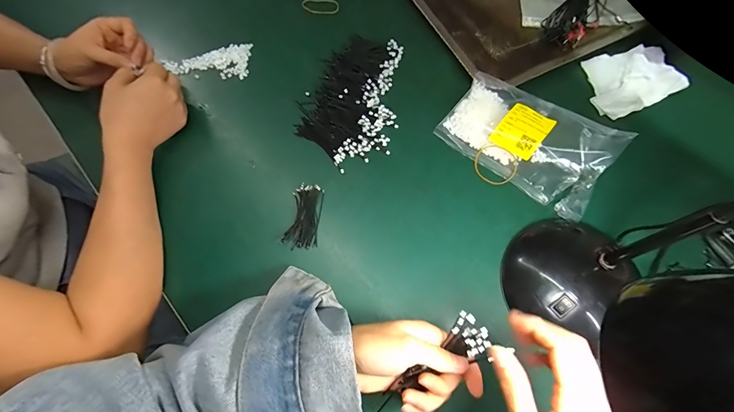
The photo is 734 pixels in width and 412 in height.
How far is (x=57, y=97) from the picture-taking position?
46.2 cm

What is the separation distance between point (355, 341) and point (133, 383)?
175 mm

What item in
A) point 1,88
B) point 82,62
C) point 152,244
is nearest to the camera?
point 152,244

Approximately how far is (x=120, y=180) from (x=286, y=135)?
0.606ft

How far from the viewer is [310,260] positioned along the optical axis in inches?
14.13

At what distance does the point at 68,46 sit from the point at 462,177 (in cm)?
51.0

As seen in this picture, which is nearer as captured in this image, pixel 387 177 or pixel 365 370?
pixel 365 370

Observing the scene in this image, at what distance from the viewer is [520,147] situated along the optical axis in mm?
367

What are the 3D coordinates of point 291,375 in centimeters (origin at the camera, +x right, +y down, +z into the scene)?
(-5.8, 13.1, 24.7)

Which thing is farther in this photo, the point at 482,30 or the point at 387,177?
the point at 482,30

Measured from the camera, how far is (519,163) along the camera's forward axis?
0.387 m

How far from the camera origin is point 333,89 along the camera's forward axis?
426 mm

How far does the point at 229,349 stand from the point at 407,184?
9.92 inches

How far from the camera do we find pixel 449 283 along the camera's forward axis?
358mm

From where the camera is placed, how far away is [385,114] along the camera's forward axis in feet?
1.366

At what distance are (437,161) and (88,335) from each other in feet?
1.276

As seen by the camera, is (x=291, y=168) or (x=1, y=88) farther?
(x=1, y=88)

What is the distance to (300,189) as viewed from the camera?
15.14 inches

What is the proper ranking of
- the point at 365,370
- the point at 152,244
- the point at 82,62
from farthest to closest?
the point at 82,62, the point at 152,244, the point at 365,370

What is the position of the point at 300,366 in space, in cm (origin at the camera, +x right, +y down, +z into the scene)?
(-5.1, 12.3, 24.7)

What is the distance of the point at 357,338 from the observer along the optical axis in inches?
9.95

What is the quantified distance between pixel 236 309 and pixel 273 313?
4.0 cm

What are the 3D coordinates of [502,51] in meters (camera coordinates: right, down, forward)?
(0.188, -0.214, 0.447)
